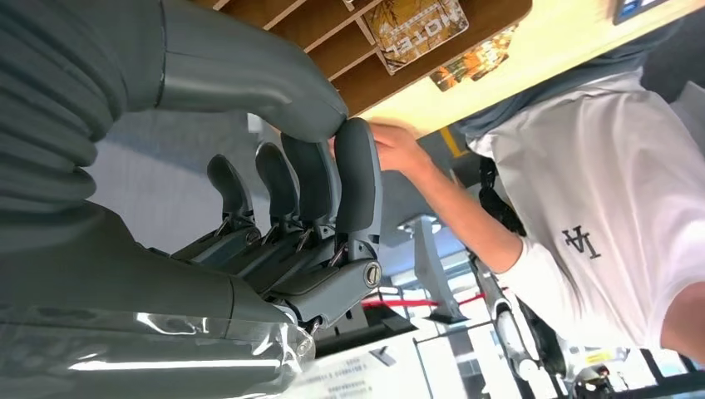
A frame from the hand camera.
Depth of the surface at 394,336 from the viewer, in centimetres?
114.9 cm
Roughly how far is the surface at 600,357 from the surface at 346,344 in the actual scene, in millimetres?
1670 mm
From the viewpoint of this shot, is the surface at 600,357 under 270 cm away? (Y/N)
Y
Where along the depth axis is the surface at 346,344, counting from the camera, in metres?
1.117 m
